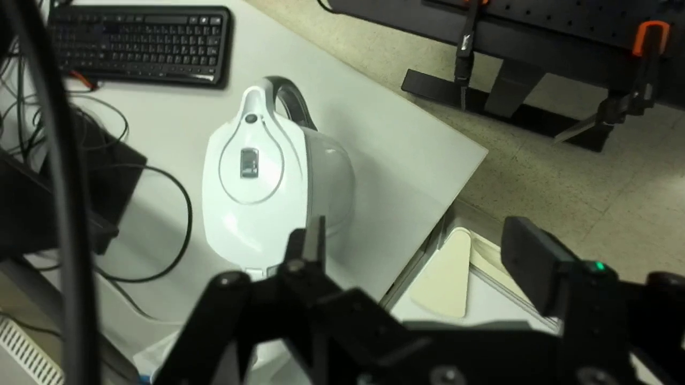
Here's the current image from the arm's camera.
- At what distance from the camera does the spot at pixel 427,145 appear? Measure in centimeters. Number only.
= 69.6
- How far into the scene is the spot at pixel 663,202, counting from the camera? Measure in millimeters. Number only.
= 1295
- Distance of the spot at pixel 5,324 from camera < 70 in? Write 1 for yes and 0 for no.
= 1
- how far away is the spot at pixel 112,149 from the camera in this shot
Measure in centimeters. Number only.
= 88.6
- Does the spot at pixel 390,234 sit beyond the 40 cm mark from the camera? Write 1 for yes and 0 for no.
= 1
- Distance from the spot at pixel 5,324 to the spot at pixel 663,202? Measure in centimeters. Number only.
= 183.2
